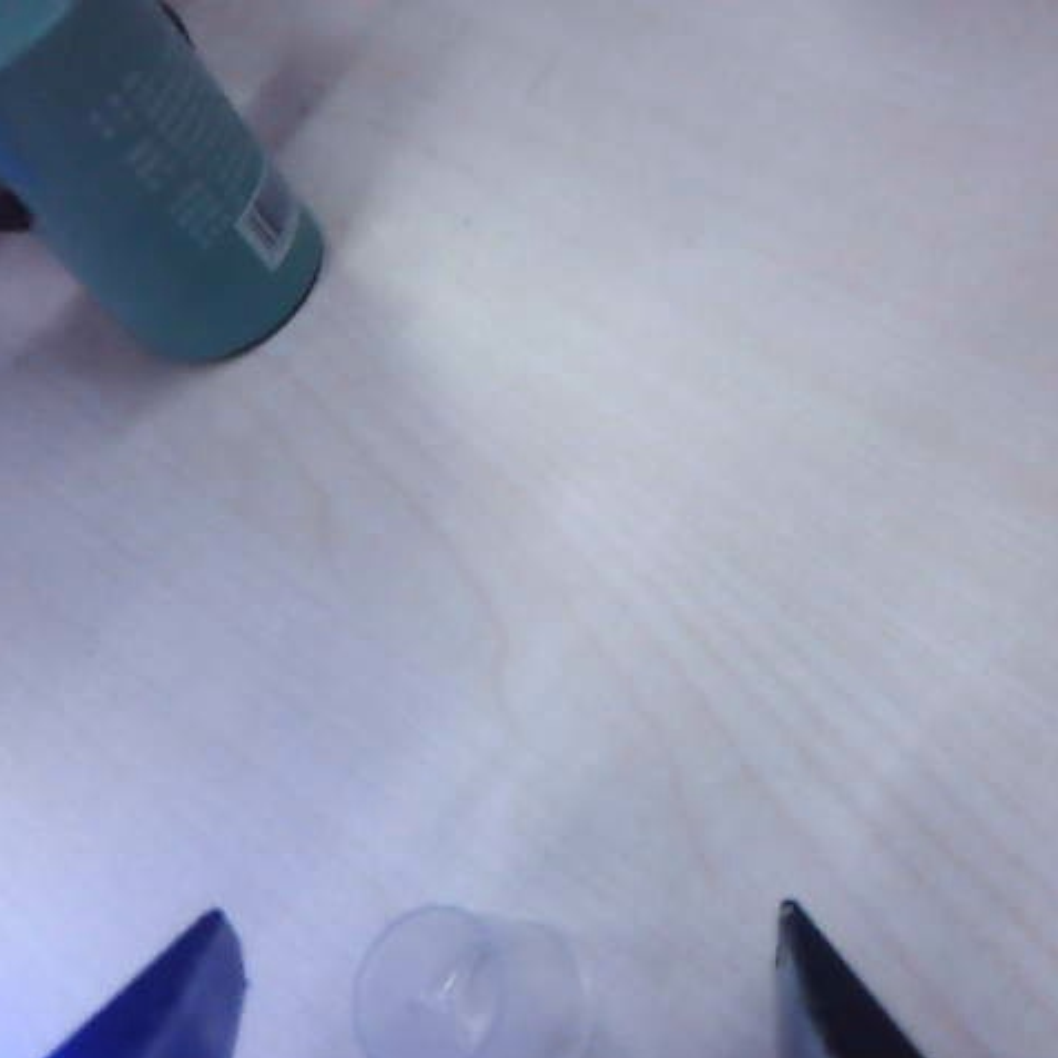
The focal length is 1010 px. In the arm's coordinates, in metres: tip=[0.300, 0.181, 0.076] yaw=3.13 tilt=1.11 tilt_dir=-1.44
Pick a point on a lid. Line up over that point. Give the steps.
Lid: at (467, 987)
Going straight down, the gripper lands at: (645, 989)
Error right in the image ≈ -0.026 m
Error up in the image ≈ 0.001 m
Image right, in the arm's axes = (cos(yaw), sin(yaw)) = (cos(3.13), sin(3.13)) = (-1.000, 0.012)
Image up, in the arm's axes = (-sin(yaw), cos(yaw)) = (-0.012, -1.000)
Move = error right * image right + error up * image up = -0.026 * (-1.000, 0.012) + 0.001 * (-0.012, -1.000) = (0.026, -0.001) m
Target = tip + move = (0.300, 0.181) + (0.026, -0.001) = (0.326, 0.180) m
Distance to move = sqrt(0.026^2 + (-0.001)^2) = 0.026 m
Lined up already (within 0.02 m)? 0.026 >= 0.02, so no
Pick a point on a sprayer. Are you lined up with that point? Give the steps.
Sprayer: at (156, 190)
Going straight down, the gripper lands at: (645, 989)
Error right in the image ≈ -0.075 m
Error up in the image ≈ 0.122 m
Image right, in the arm's axes = (cos(yaw), sin(yaw)) = (cos(3.13), sin(3.13)) = (-1.000, 0.012)
Image up, in the arm's axes = (-sin(yaw), cos(yaw)) = (-0.012, -1.000)
Move = error right * image right + error up * image up = -0.075 * (-1.000, 0.012) + 0.122 * (-0.012, -1.000) = (0.074, -0.123) m
Target = tip + move = (0.300, 0.181) + (0.074, -0.123) = (0.374, 0.058) m
Distance to move = sqrt(0.074^2 + (-0.123)^2) = 0.144 m
Lined up (within 0.02 m)? 0.144 >= 0.02, so no
